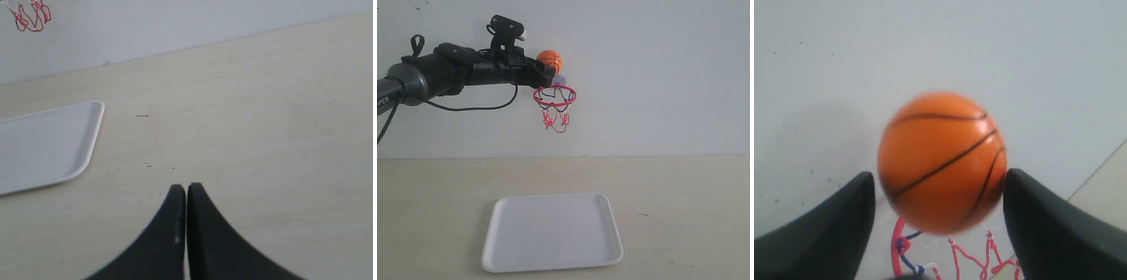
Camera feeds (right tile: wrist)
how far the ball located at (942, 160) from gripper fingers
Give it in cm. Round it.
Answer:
about 2 cm
